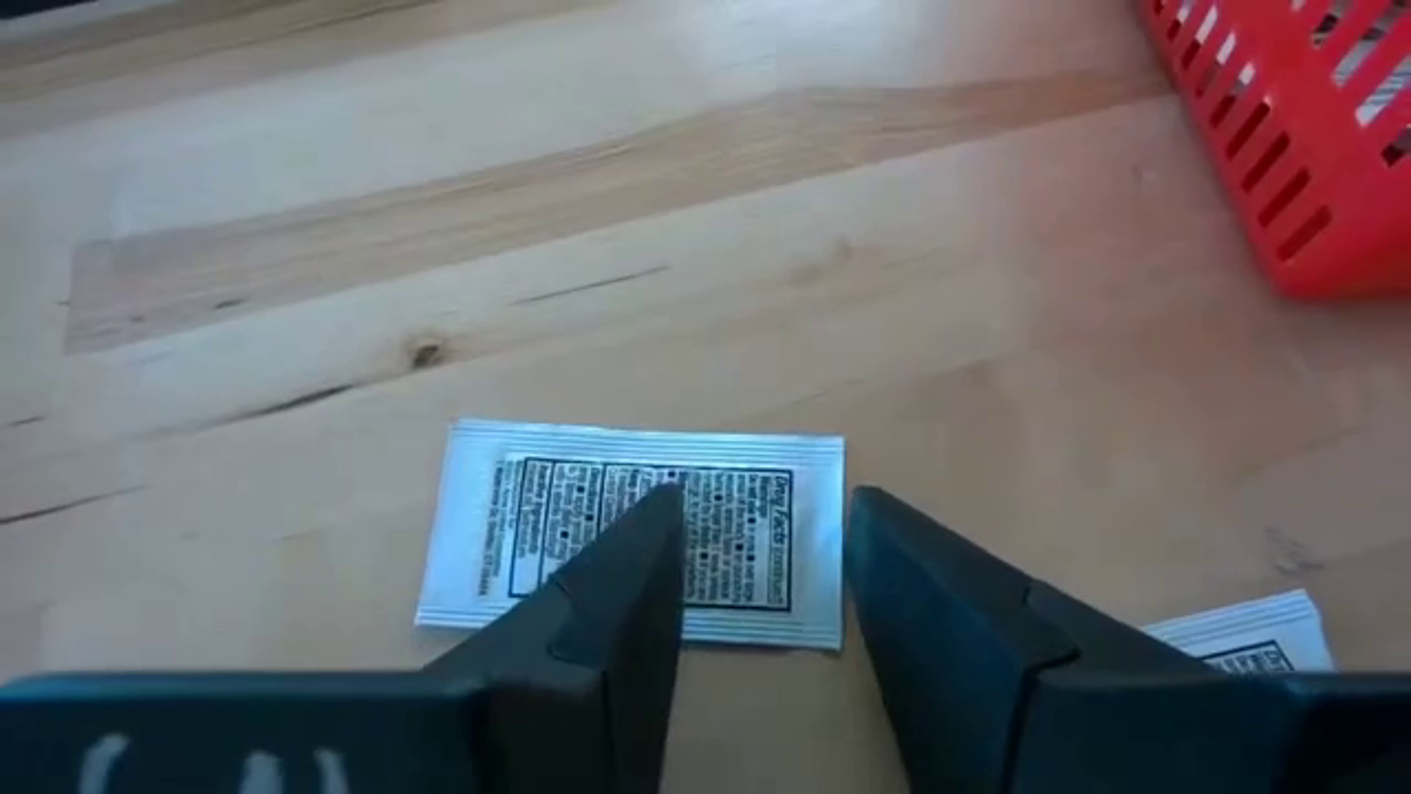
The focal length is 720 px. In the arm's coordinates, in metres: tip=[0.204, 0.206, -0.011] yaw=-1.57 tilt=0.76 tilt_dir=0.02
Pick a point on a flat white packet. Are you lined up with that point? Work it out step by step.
Flat white packet: at (737, 539)
Where the gripper would land if lowered straight down: (776, 529)
Offset right in the picture ~ -0.006 m
Offset up in the picture ~ -0.002 m
Picture right, in the arm's axes = (cos(yaw), sin(yaw)) = (cos(-1.57), sin(-1.57)) = (0.001, -1.000)
Picture up, in the arm's axes = (-sin(yaw), cos(yaw)) = (1.000, 0.001)
Move = offset right * picture right + offset up * picture up = -0.006 * (0.001, -1.000) + (-0.002) * (1.000, 0.001) = (-0.002, 0.006) m
Goal = tip + move = (0.204, 0.206) + (-0.002, 0.006) = (0.202, 0.212) m
Length of the move = sqrt((-0.002)**2 + 0.006**2) = 0.006 m
Lined up (within 0.02 m)? 0.006 < 0.02, so yes
